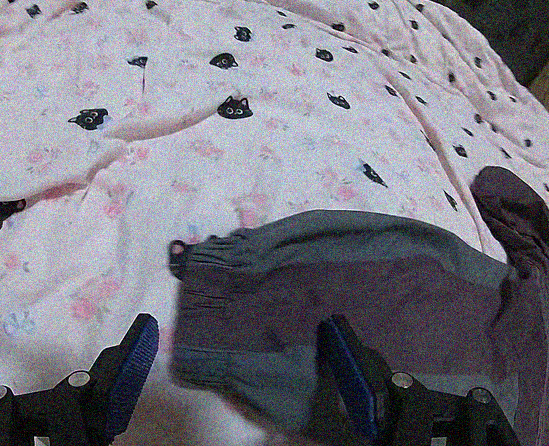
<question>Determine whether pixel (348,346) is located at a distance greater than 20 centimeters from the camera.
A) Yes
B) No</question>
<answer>B</answer>
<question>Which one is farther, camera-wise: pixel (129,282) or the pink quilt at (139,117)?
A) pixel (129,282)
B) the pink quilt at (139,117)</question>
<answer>B</answer>
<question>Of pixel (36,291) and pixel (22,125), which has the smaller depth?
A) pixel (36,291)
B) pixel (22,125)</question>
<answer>A</answer>
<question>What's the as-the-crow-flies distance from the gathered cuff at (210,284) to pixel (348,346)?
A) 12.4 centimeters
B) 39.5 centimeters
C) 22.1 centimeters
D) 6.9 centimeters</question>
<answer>D</answer>
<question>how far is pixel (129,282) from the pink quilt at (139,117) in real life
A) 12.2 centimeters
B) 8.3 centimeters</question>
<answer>A</answer>
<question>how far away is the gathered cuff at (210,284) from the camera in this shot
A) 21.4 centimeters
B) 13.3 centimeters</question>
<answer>B</answer>
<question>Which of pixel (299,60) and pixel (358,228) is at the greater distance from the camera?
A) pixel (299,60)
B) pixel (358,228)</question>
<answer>A</answer>
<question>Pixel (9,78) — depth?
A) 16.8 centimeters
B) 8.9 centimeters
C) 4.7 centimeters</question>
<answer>A</answer>
